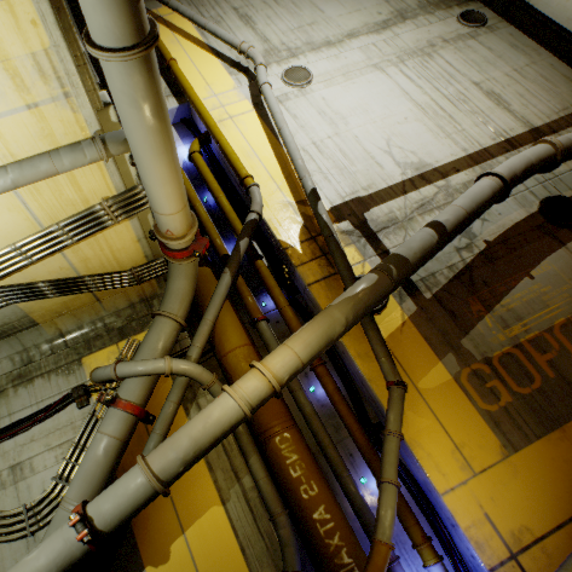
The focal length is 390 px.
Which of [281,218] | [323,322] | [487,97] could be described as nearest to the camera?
[323,322]

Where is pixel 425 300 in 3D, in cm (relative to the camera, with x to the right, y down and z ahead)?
(254, 31, 751)

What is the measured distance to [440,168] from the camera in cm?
928

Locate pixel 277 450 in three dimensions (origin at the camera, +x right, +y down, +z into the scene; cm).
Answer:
(-14, 251, 570)

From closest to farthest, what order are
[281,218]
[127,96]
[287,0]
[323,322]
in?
1. [127,96]
2. [323,322]
3. [281,218]
4. [287,0]

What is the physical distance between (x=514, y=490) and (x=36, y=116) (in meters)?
7.89

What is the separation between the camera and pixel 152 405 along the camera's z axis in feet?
20.0

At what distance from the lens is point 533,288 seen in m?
7.82

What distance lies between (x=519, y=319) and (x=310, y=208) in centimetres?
445

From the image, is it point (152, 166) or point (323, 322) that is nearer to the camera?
point (152, 166)

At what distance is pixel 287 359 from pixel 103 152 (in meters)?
3.44

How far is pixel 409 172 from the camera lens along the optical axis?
918cm

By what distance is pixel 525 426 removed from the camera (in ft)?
21.2

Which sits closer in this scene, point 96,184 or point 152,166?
point 152,166

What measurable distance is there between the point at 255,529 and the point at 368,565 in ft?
5.20

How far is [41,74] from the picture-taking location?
11.7 ft

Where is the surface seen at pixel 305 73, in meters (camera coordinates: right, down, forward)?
(0.43, -5.51, 10.71)

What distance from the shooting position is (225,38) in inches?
409

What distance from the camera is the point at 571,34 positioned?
11288 mm

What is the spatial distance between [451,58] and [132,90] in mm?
10607

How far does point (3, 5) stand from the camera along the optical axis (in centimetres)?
308

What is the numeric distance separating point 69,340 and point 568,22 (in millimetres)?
14253

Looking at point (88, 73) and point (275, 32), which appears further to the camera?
point (275, 32)
